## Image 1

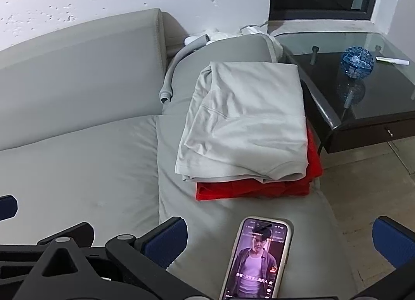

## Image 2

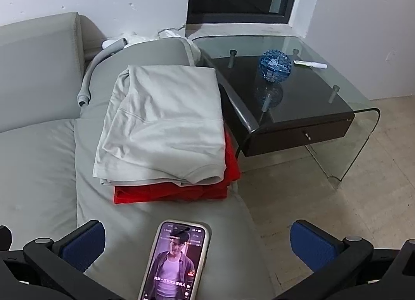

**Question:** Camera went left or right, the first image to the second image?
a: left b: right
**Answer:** b

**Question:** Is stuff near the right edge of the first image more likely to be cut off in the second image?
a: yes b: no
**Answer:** b

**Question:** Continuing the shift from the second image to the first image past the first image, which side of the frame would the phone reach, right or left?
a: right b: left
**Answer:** a

